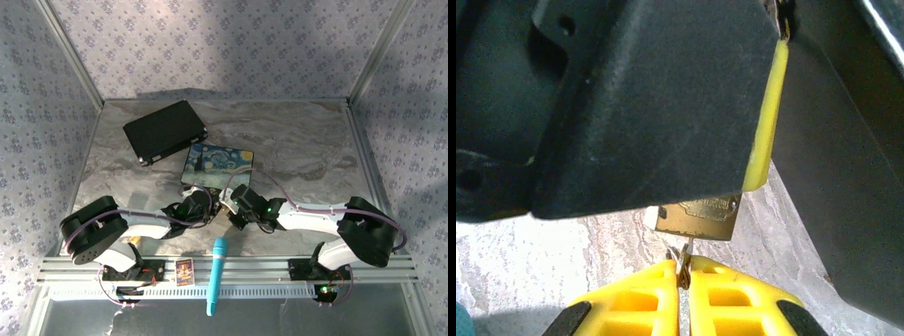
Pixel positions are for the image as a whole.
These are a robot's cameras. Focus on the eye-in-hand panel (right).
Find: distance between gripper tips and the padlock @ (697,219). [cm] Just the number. 3.1
